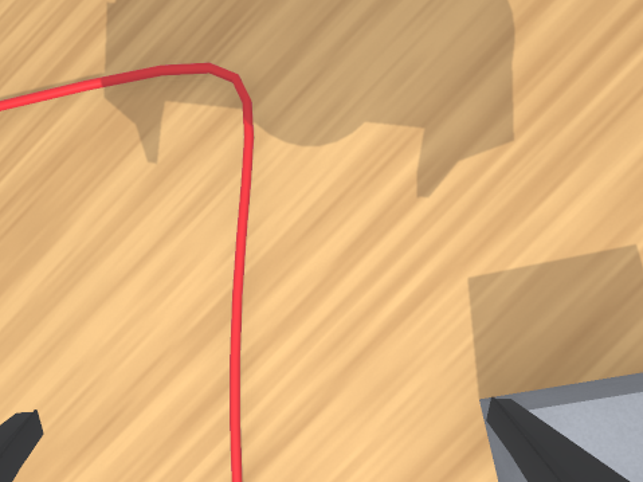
(1) How far across, left or right, is the block from the jaws (meters)?
Solution: 0.081 meters right
(2) How far across, left or right, is the spot at (497, 475) from the jaws (meters)?
Solution: 0.074 meters right
(3) How far across, left or right, is the spot at (542, 7) from the jaws (meters)?
Solution: 0.099 meters right
